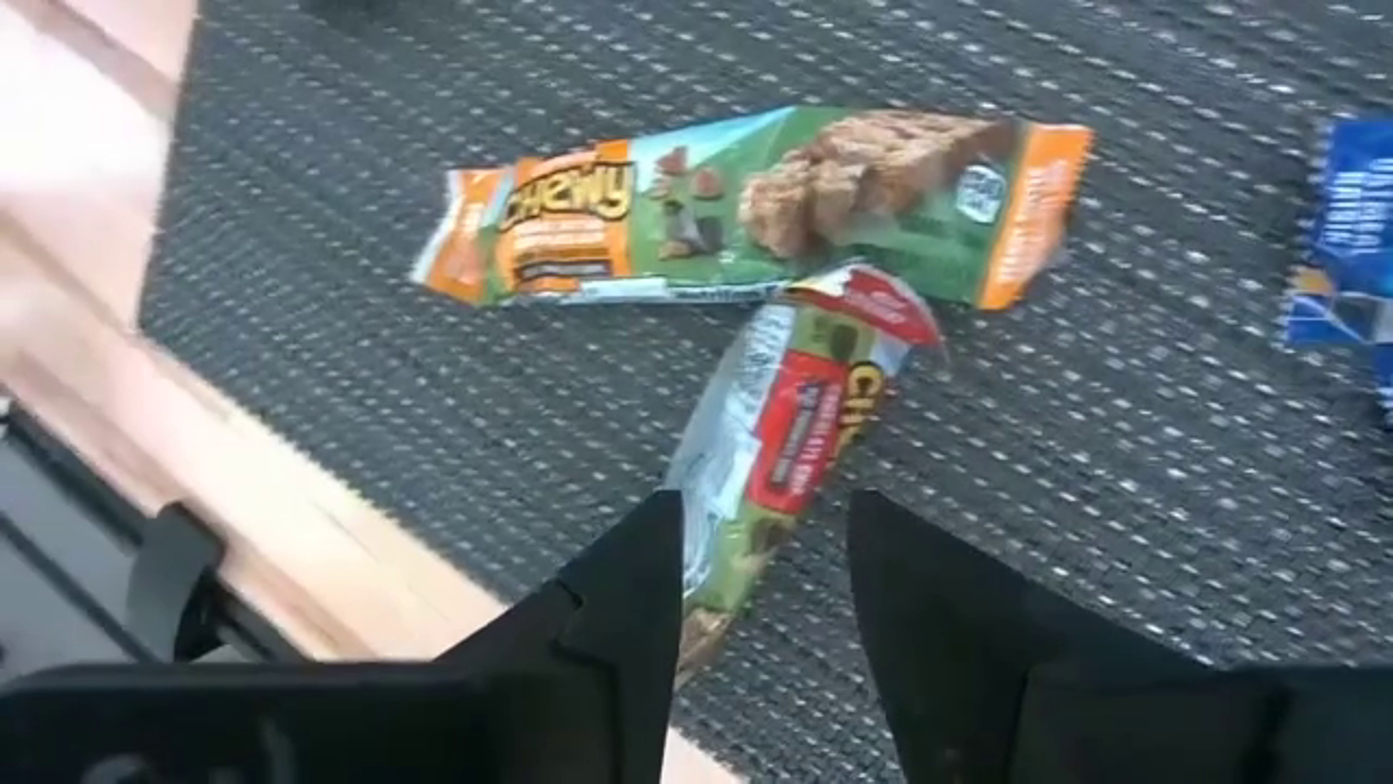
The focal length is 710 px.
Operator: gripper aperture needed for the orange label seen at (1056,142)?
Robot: 1.0 centimetres
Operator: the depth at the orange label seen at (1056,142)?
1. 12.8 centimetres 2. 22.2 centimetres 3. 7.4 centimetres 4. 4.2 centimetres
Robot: 1
